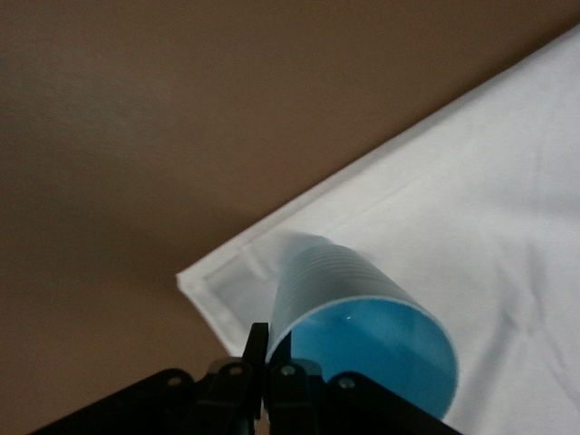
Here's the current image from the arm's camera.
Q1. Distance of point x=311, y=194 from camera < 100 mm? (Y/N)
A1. N.

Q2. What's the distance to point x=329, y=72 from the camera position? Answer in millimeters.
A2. 217 mm.

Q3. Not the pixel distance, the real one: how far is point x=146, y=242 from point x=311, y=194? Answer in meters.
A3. 0.11 m.

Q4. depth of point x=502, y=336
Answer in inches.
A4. 9 in.

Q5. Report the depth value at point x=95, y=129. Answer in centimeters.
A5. 22 cm.

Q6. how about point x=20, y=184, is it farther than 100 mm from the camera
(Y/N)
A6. Y.

